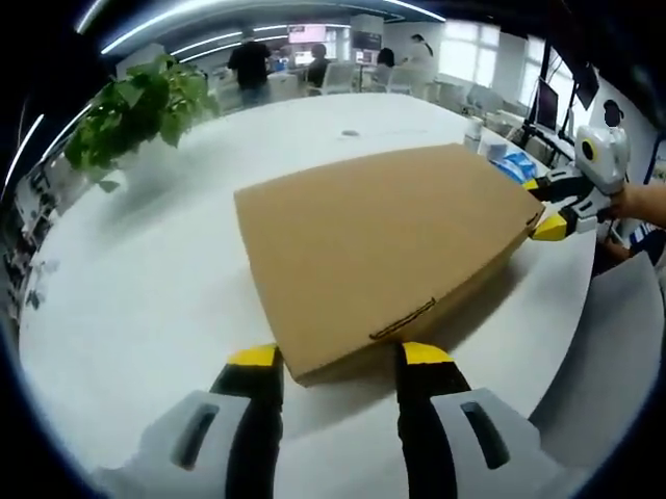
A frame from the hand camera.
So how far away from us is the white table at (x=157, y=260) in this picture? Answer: about 231 mm
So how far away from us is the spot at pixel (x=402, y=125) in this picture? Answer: about 563 mm
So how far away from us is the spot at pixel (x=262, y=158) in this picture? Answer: about 405 mm
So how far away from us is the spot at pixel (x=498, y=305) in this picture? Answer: about 195 mm
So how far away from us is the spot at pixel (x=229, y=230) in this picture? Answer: about 267 mm
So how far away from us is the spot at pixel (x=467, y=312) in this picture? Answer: about 193 mm
